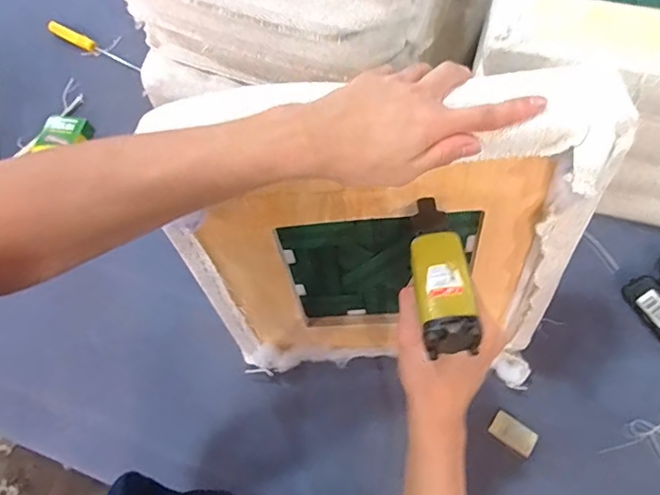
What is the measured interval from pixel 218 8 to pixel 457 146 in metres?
0.485

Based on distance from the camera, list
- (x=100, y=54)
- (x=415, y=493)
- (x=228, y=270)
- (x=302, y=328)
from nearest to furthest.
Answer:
1. (x=415, y=493)
2. (x=228, y=270)
3. (x=302, y=328)
4. (x=100, y=54)

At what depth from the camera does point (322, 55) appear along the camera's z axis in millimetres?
725

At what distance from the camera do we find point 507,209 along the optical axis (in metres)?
0.474

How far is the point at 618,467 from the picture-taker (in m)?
0.684

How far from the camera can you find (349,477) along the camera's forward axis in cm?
69.1

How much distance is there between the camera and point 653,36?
1.923 ft

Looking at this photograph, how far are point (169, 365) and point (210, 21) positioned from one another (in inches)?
21.15

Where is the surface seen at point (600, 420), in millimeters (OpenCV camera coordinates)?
(385, 247, 706)

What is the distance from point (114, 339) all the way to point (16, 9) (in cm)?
85.6

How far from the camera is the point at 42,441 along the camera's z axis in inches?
30.68

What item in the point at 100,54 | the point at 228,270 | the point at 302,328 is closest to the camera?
the point at 228,270

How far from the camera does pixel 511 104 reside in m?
0.381

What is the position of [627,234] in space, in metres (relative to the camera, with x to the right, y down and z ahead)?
(0.490, -0.022, 0.815)

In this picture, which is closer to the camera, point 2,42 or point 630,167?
point 630,167

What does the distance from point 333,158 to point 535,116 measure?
0.163 metres

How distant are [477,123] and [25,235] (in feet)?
1.022

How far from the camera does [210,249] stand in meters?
0.535

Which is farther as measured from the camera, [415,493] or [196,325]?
[196,325]

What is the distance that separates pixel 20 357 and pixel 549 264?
29.02 inches

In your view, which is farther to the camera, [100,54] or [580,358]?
[100,54]

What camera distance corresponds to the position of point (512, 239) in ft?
1.682

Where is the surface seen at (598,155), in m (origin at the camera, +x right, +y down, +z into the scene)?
(0.201, -0.069, 0.371)
